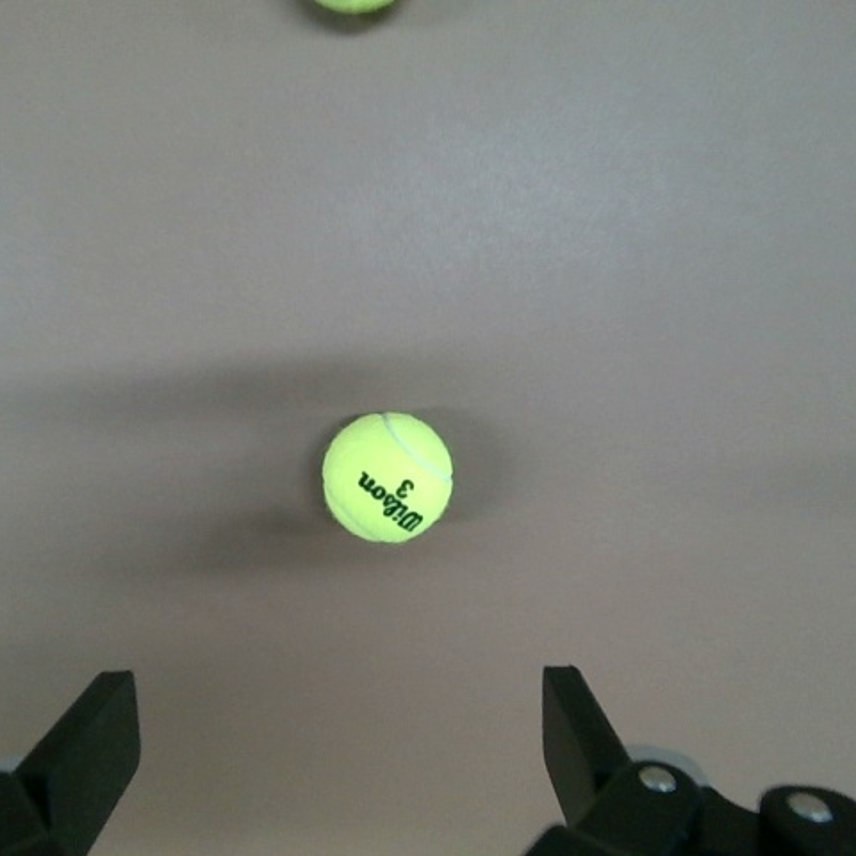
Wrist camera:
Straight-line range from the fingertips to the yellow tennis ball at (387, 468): 18.0 centimeters.
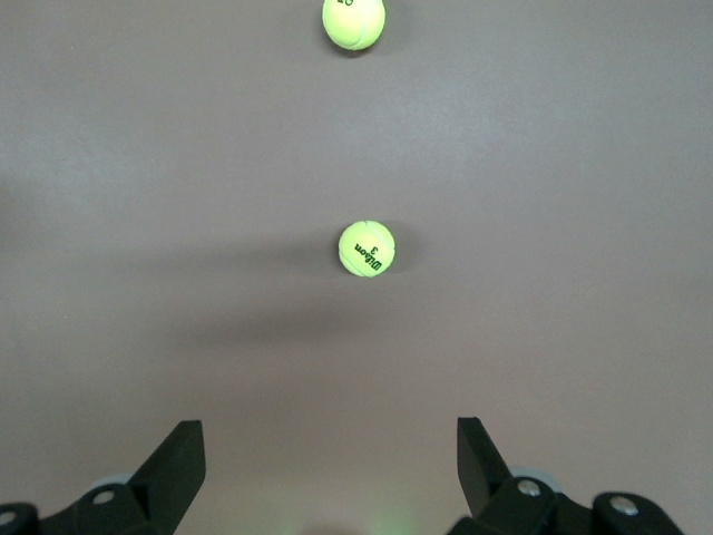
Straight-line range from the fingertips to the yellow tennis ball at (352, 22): 43.1 centimeters.
